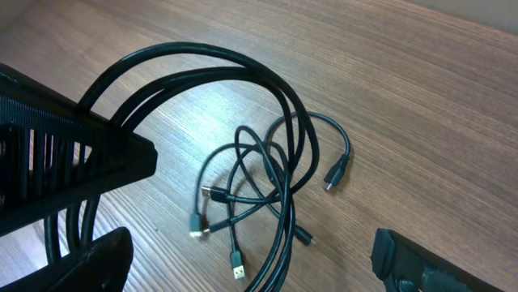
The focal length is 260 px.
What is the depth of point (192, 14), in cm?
49.6
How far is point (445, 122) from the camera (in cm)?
33.3
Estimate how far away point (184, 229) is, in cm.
34.2
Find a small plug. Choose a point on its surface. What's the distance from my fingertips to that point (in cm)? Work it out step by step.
Where the fingertips would meet: at (255, 241), depth ≈ 9.5 cm
Small plug: at (335, 174), depth ≈ 32.7 cm
Forward = object depth - fingertip depth = 32.7 - 9.5 = 23.2 cm
Right of the fingertips ≈ 9.9 cm
Down from the fingertips ≈ 0.2 cm
Total distance = √(forward² + right² + down²) = √(23.2² + 9.9² + 0.2²) = 25.2 cm
